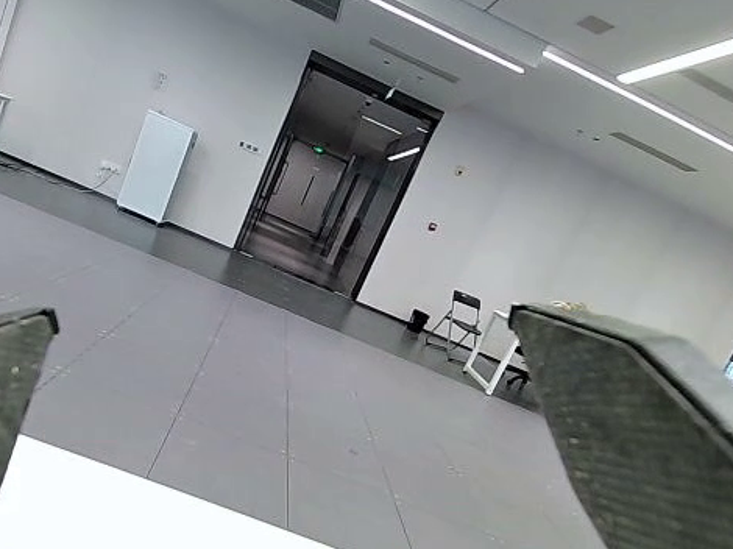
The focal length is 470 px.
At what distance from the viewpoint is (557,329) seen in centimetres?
8.6

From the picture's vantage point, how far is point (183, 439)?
1.503 metres

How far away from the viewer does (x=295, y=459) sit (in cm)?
170.4

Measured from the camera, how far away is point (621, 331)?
0.076m

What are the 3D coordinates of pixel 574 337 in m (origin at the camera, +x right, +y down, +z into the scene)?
(0.034, 0.010, 0.081)

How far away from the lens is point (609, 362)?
7.4 centimetres

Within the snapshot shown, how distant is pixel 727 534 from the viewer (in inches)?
2.34

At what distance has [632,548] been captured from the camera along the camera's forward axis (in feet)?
0.234

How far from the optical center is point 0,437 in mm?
74

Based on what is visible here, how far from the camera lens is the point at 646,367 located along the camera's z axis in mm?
68
